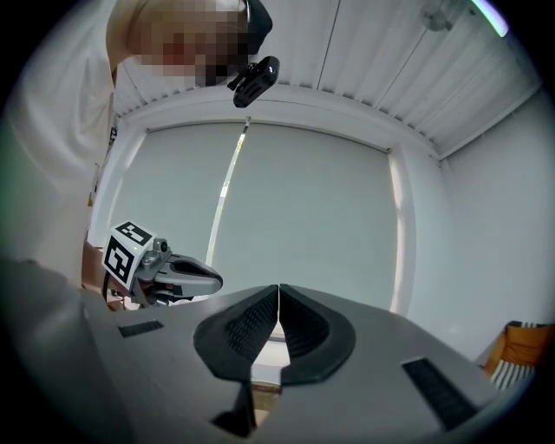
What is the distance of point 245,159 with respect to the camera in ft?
4.103

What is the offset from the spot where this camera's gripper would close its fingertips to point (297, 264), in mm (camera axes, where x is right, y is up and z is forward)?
(166, -312, 949)

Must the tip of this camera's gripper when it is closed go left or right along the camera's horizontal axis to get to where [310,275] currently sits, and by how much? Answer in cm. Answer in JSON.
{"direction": "right", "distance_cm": 27.7}

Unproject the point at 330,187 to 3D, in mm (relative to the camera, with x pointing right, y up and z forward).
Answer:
(515, 319, 1204)

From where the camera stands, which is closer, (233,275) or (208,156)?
(233,275)

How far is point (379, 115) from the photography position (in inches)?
41.80

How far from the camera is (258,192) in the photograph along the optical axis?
1.179 meters

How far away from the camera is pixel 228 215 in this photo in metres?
1.132

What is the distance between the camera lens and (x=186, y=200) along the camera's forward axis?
1155 millimetres

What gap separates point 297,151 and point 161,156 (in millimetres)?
1735

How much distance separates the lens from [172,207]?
1138 millimetres

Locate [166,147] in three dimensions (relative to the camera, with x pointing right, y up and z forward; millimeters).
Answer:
(-1503, 977, 1305)

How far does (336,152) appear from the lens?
1297 millimetres

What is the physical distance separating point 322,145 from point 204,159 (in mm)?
1319

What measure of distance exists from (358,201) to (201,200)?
154.7cm

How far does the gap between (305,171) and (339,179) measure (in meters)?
0.358

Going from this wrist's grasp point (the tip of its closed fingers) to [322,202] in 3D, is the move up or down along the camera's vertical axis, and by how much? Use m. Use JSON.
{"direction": "up", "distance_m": 0.219}

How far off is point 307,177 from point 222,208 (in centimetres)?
85.5

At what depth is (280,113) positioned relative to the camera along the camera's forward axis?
1277mm

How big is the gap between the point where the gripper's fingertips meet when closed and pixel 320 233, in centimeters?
107.5

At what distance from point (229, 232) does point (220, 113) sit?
1.515m

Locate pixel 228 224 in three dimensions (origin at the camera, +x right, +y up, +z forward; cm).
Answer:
(-43.7, -3.3, 111.6)

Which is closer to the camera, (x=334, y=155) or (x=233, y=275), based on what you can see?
(x=233, y=275)

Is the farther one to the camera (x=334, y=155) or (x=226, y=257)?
(x=334, y=155)

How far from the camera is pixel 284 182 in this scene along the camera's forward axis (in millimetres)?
1201
